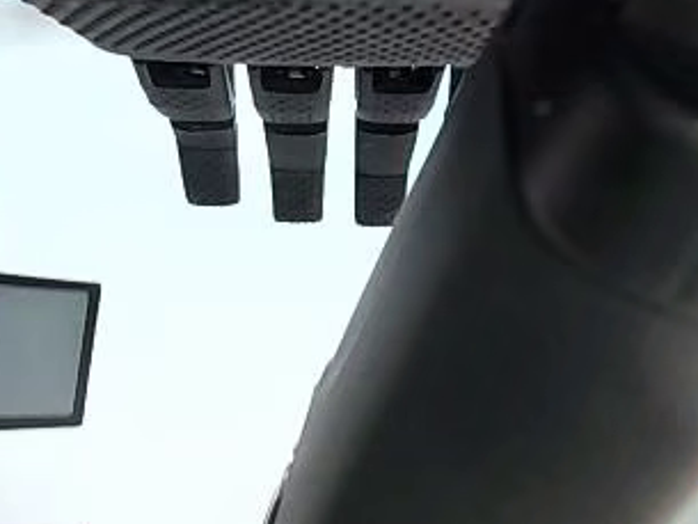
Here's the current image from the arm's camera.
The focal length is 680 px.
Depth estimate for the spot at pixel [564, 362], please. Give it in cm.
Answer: Maybe 5.6 centimeters.
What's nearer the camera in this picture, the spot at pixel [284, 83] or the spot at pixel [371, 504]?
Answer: The nearer one is the spot at pixel [371, 504].
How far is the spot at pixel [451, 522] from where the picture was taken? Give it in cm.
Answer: Looks like 6.5 centimeters.
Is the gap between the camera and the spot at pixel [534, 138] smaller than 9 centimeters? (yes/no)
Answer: Yes.
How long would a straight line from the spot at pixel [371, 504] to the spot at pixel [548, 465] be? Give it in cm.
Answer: Somewhere around 1.8 centimeters.
